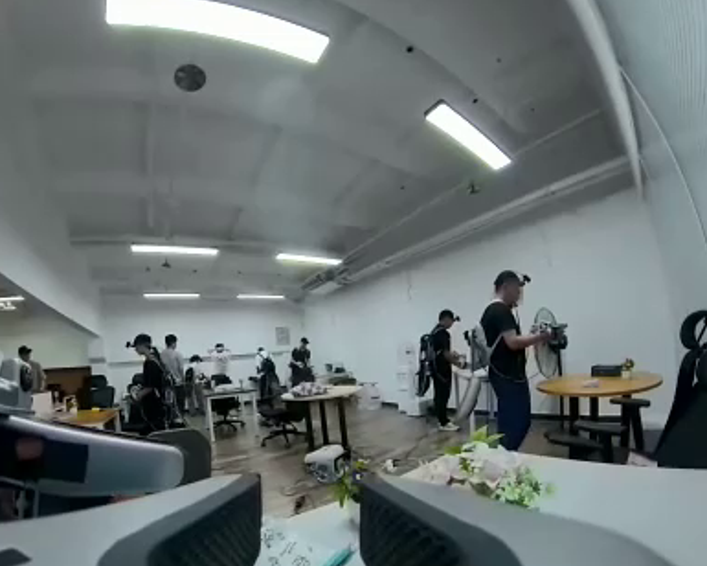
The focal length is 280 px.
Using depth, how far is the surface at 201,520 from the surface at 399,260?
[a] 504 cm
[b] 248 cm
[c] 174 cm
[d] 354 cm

a

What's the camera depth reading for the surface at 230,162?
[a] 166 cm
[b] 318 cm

b

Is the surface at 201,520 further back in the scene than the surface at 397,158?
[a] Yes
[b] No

b

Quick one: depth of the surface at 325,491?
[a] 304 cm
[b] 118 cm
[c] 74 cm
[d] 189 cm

d

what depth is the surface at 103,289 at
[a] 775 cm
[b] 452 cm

b

